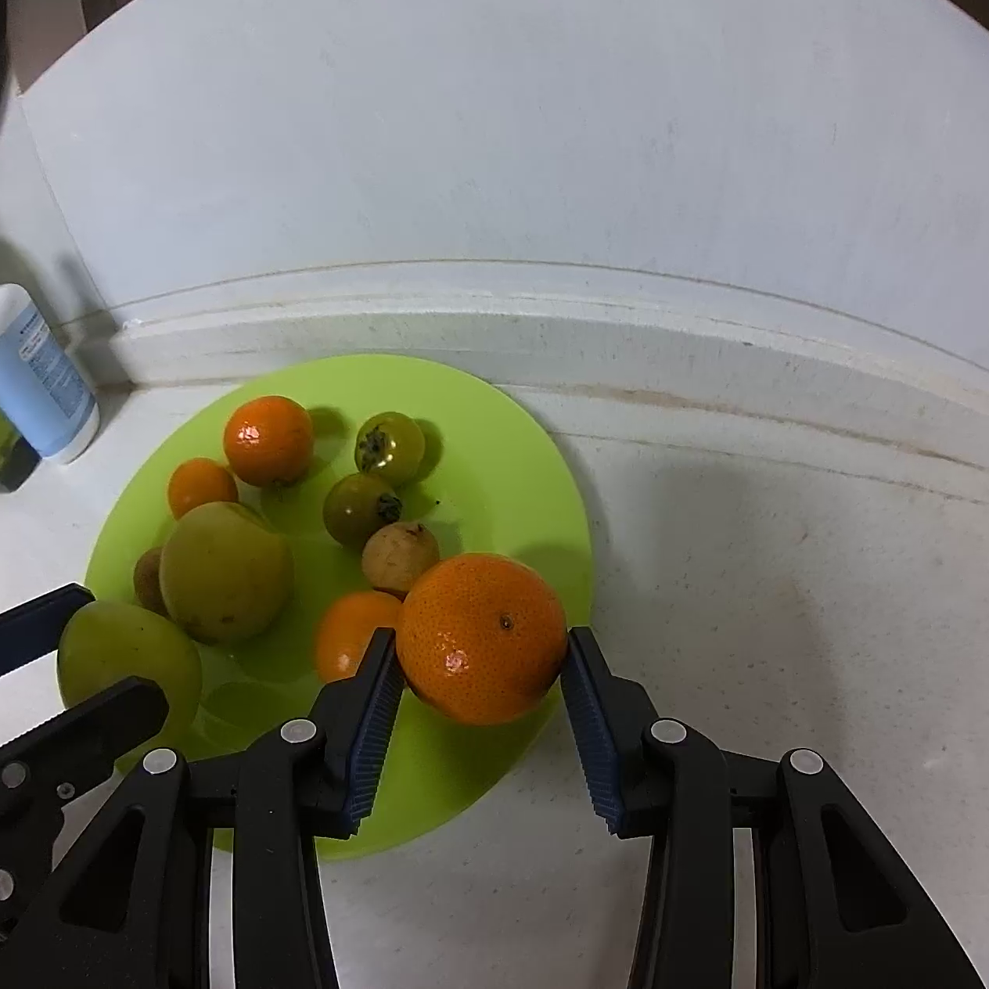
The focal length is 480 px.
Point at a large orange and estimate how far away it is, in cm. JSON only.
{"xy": [481, 627], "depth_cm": 10.2}
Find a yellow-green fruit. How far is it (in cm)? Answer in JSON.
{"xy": [224, 563], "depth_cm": 13.7}
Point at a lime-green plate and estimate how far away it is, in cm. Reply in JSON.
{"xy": [498, 489], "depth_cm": 18.4}
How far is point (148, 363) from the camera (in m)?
0.27
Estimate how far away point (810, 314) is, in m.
0.18
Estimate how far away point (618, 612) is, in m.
0.17
